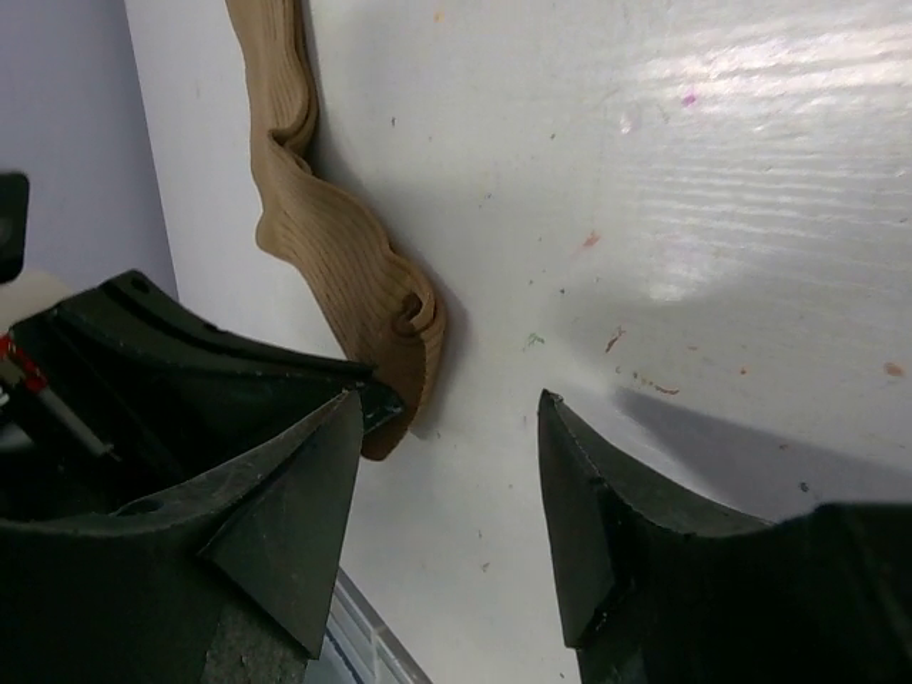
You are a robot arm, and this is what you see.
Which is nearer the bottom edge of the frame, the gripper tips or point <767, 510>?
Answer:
Point <767, 510>.
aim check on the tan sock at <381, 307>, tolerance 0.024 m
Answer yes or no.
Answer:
No.
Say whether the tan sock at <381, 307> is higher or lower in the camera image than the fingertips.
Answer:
Higher.
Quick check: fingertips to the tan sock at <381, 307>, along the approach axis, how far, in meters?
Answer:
0.077
